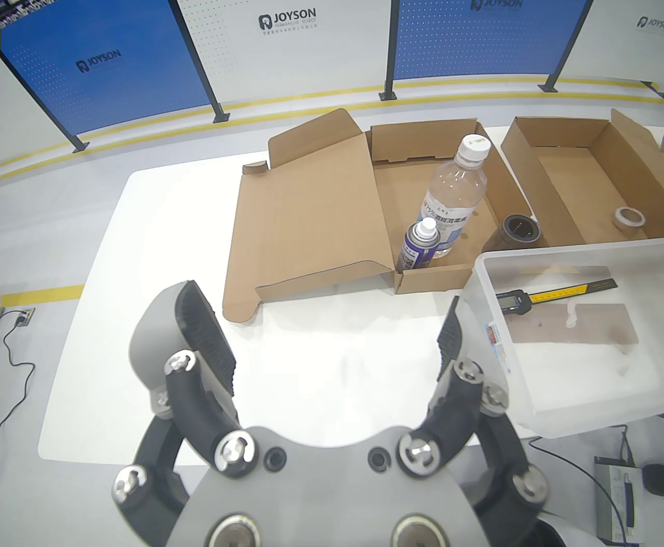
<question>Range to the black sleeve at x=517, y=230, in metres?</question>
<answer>Somewhere near 0.346 metres.</answer>
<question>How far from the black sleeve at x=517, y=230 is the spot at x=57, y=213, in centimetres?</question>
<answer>My estimate is 286.4 centimetres.</answer>
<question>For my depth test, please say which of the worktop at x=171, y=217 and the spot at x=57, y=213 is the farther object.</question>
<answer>The more distant is the spot at x=57, y=213.</answer>
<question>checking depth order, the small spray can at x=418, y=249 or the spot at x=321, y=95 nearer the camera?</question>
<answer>Closer: the small spray can at x=418, y=249</answer>
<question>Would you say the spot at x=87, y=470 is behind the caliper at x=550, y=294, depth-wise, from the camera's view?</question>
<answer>yes</answer>
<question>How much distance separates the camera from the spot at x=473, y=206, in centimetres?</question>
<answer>The spot at x=473, y=206 sits about 30.0 centimetres away.</answer>
